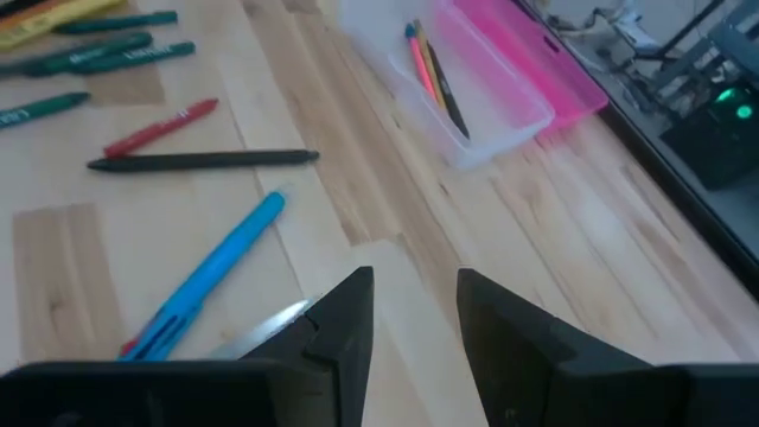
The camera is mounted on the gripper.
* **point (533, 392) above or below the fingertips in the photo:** below
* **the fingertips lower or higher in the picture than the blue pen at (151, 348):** higher
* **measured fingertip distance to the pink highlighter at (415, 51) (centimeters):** 35.1
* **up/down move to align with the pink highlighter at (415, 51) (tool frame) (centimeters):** up: 7.6
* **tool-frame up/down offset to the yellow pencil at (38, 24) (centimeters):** up: 8.8
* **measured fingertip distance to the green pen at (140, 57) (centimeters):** 29.3
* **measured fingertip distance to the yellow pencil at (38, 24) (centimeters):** 34.1
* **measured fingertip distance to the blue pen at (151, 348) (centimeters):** 15.3
